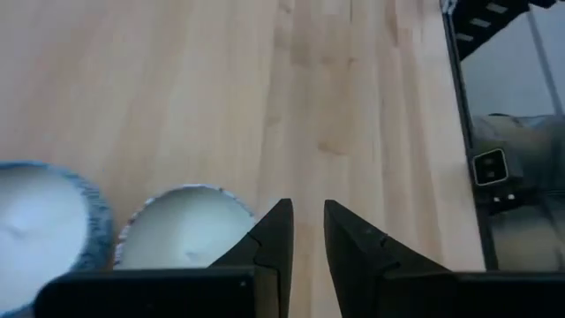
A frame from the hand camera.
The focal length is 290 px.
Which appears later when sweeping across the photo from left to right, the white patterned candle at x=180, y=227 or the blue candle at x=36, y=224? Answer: the white patterned candle
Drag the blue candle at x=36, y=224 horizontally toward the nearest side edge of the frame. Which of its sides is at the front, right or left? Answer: left
